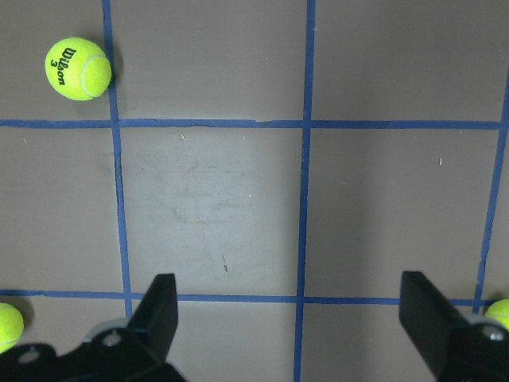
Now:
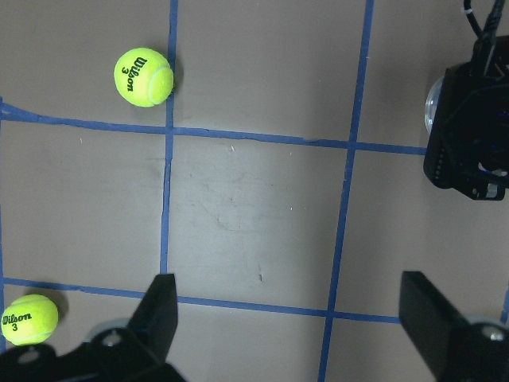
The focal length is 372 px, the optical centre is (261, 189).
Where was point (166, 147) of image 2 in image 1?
[114, 141]
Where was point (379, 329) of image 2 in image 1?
[352, 311]
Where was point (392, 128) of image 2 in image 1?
[347, 103]
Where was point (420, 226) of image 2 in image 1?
[385, 203]
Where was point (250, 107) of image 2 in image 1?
[196, 91]
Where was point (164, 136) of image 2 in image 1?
[110, 130]
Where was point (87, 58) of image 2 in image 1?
[20, 53]
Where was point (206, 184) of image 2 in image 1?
[159, 176]
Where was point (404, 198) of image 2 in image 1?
[366, 175]
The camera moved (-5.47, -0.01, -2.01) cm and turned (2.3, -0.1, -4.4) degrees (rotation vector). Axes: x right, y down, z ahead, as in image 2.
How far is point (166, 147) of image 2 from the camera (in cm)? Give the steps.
In image 1: (114, 141)
Lens distortion: small
Corrected for the turn = (114, 141) rotated by (-2.3, 0.1, 4.4) degrees = (119, 145)
Shift in x = 119 - 166 = -47 px
Pixels from centre = 119 - 261 = -142 px
Depth = (focal length × move right - pixels from centre × move ahead) / shift = (372 × (-5.47) - (-142) × (-2.01)) / (-47) = (-2034.84 - 285.42) / (-47) = -2320.26 / (-47) = 49.4 cm
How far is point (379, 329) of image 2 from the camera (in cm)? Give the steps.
In image 1: (352, 311)
Lens distortion: small
Corrected for the turn = (352, 311) rotated by (-2.3, 0.1, 4.4) degrees = (344, 335)
Shift in x = 344 - 379 = -35 px
Pixels from centre = 344 - 261 = 83 px
Depth = (focal length × move right - pixels from centre × move ahead) / shift = (372 × (-5.47) - 83 × (-2.01)) / (-35) = (-2034.84 - (-166.83)) / (-35) = -1868.01 / (-35) = 53.4 cm
